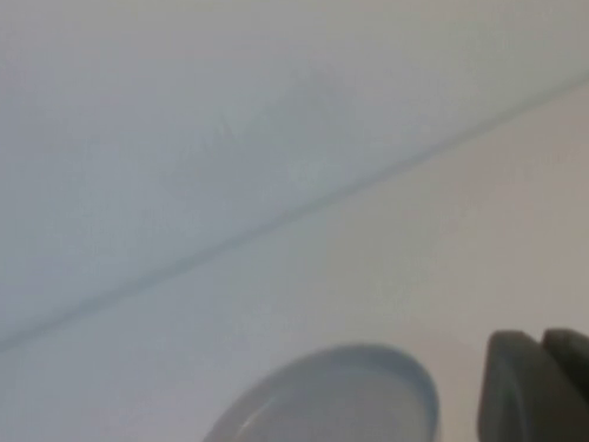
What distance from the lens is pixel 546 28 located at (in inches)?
32.67

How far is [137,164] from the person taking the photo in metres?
0.832

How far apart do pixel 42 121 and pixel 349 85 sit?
1.139ft

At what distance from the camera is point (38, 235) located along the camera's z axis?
2.833ft

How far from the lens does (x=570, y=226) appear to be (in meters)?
0.591

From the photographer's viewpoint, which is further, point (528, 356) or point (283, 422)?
point (283, 422)

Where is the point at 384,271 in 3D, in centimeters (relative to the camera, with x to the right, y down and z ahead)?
(8.6, 4.9, 68.5)

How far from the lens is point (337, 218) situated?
0.858m

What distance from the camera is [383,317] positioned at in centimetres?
61.6

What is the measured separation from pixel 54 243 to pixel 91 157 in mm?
127

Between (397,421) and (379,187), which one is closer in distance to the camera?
(397,421)

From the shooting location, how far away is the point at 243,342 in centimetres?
70.5

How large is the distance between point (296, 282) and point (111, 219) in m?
0.255

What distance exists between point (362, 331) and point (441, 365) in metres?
0.105

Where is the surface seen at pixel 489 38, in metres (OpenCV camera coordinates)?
(0.218, -0.204, 0.825)

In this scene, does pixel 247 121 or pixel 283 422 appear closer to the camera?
pixel 283 422

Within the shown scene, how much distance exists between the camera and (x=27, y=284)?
89.6 centimetres

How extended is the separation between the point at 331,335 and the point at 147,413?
0.660 ft

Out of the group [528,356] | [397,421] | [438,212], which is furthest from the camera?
[438,212]

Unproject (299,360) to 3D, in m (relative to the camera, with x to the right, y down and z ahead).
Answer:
(0.004, 0.116, 0.589)

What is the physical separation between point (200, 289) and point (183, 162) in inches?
6.38

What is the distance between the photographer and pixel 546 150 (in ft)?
2.394

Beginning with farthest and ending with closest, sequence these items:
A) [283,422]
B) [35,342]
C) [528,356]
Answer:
[35,342], [283,422], [528,356]
